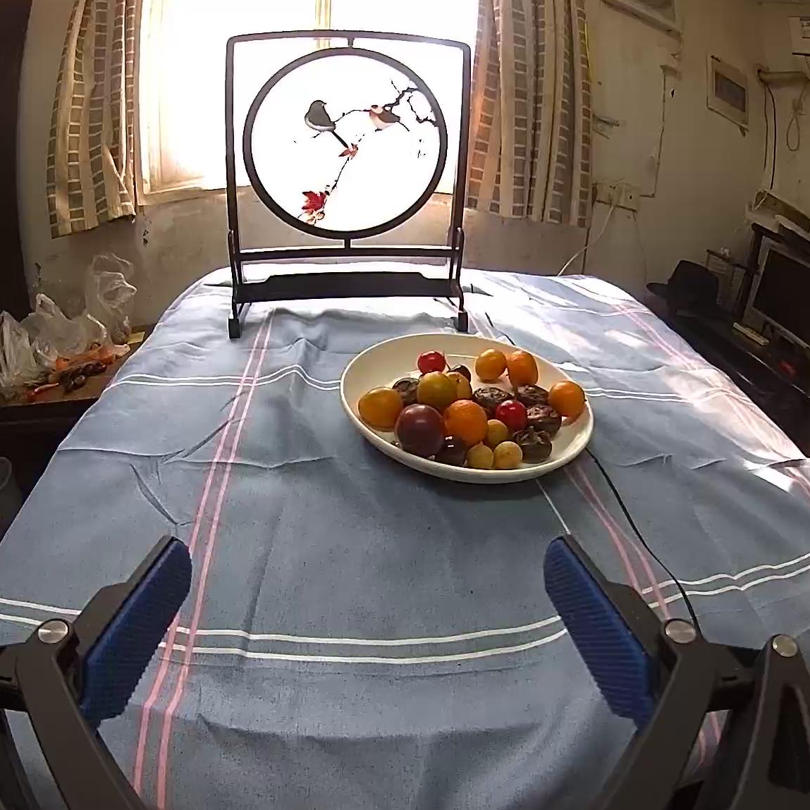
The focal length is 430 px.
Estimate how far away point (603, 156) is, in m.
1.109
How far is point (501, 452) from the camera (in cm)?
35.8
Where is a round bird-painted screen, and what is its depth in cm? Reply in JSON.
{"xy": [347, 169], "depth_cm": 55.7}
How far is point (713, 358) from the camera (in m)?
1.004
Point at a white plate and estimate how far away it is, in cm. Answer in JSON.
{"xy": [376, 370], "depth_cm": 47.8}
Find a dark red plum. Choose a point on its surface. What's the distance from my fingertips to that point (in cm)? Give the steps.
Where the fingertips would meet: at (365, 533), depth ≈ 13.1 cm
Dark red plum: at (419, 430), depth ≈ 36.9 cm
Forward = object depth - fingertip depth = 36.9 - 13.1 = 23.8 cm
Right of the fingertips ≈ 4.6 cm
Down from the fingertips ≈ -2.6 cm
Total distance = √(forward² + right² + down²) = √(23.8² + 4.6² + (-2.6)²) = 24.4 cm
